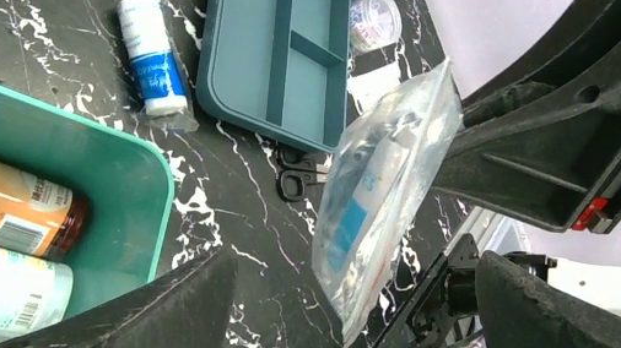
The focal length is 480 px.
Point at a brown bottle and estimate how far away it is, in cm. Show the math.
Position in the image: (30, 216)
Endpoints: (11, 249), (33, 176)
Size in pixels = sqrt((33 - 11)^2 + (249 - 176)^2) = 76 px
Actual size ≈ 4.2 cm
Distance = focal length * actual size / size in pixels = 480 * 4.2 / 76 = 26.5 cm
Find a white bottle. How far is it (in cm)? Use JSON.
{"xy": [21, 291], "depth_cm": 24.8}
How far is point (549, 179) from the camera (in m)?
0.20
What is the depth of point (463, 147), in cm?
19.6
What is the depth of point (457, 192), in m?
0.21
